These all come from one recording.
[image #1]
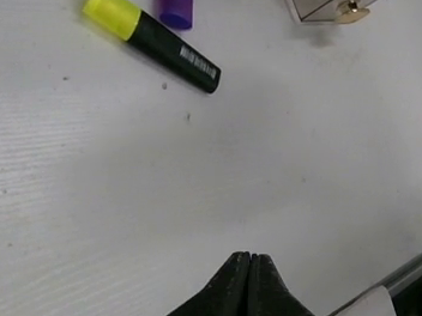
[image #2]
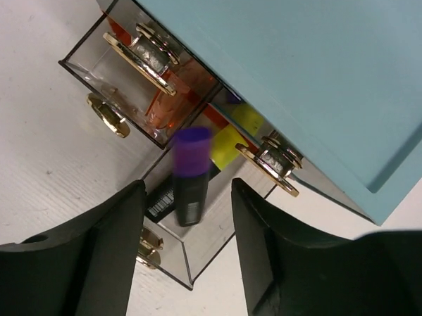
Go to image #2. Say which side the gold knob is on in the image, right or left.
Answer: left
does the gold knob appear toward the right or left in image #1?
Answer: right
